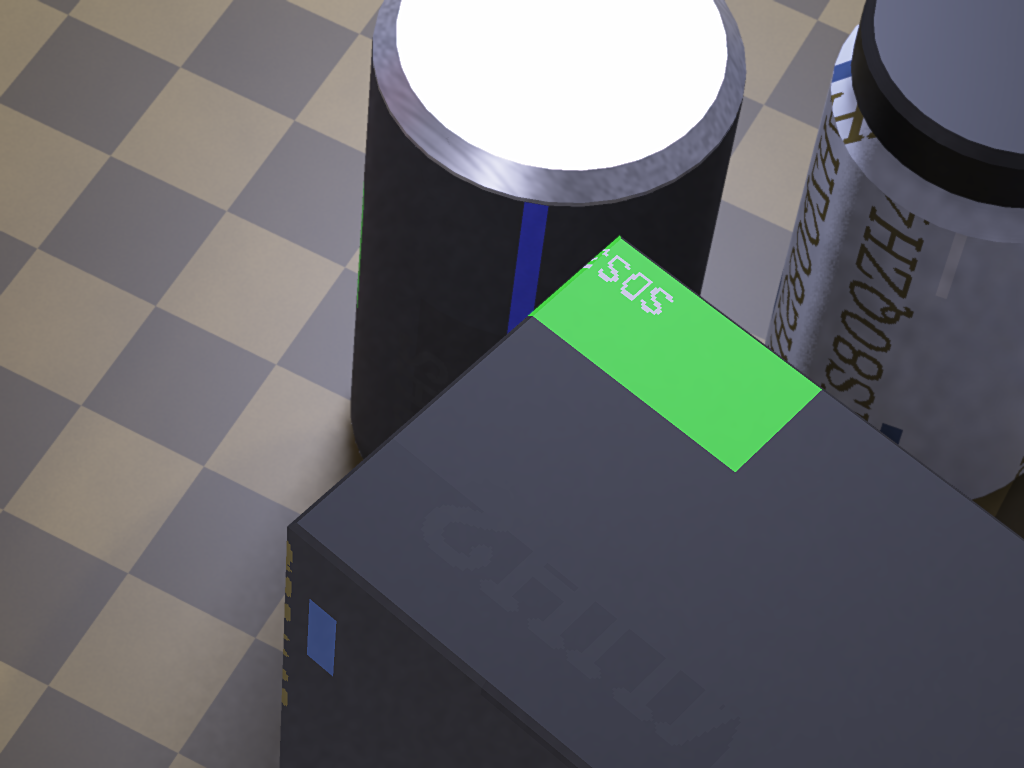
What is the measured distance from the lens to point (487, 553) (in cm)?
37.0

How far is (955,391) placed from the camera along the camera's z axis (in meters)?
0.597

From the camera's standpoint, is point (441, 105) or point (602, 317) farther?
point (441, 105)

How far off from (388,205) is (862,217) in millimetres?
88

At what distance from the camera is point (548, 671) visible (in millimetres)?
361

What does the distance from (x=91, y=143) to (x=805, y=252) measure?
16.8cm

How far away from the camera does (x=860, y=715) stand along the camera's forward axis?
1.185 feet

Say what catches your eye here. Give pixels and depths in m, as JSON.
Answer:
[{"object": "can", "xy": [526, 170], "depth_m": 0.526}]

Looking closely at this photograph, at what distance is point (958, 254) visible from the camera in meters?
0.563

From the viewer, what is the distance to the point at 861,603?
1.214ft

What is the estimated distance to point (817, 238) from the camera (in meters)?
0.592

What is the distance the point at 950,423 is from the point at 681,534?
0.242 metres

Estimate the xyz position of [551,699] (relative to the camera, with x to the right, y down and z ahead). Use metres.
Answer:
(0.005, 0.037, 0.359)

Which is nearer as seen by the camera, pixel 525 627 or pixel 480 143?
pixel 525 627

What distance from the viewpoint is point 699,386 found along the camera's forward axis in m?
0.386

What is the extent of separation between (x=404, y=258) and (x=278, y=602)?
0.090 meters

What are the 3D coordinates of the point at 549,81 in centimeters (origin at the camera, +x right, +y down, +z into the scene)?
(0.6, -5.2, 53.6)

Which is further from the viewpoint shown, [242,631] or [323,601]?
[242,631]
